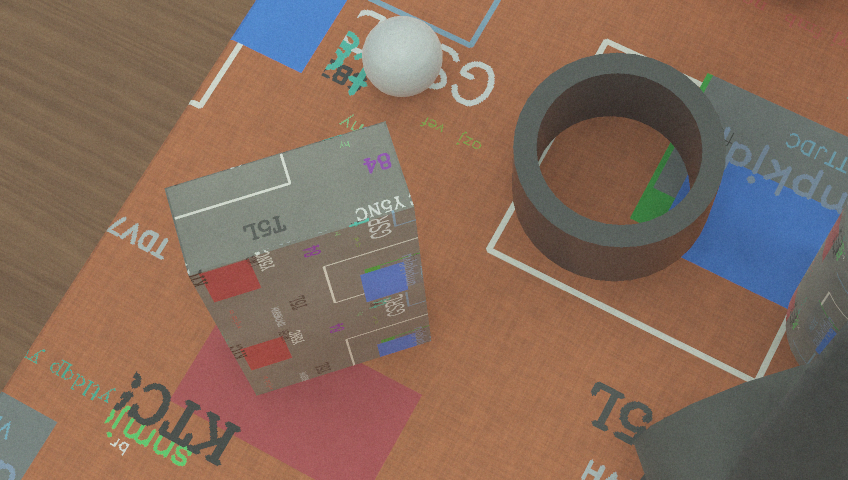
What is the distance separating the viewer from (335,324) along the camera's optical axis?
665 millimetres

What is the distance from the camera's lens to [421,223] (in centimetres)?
75.3

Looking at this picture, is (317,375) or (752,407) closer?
(752,407)

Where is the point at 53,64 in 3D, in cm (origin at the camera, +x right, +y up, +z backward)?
(-44.1, 20.9, -184.0)

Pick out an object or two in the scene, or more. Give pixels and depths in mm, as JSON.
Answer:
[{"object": "box", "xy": [307, 257], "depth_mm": 582}, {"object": "ball", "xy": [402, 56], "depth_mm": 743}]

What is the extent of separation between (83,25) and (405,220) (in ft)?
4.474

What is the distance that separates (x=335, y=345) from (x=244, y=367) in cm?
4.2

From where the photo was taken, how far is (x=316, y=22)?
31.24 inches

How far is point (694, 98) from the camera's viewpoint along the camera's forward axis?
717 mm

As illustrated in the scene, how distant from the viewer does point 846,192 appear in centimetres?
75.0

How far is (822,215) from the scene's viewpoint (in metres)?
0.746

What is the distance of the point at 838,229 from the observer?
61.4 cm

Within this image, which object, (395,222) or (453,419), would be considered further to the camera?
(453,419)

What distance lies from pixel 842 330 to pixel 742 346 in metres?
0.300

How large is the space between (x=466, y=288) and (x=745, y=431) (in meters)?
0.209

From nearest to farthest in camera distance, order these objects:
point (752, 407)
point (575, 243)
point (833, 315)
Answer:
point (752, 407)
point (833, 315)
point (575, 243)

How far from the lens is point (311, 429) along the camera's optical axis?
0.720 meters

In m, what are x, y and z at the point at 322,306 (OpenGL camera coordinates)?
(-0.042, -0.027, -0.638)
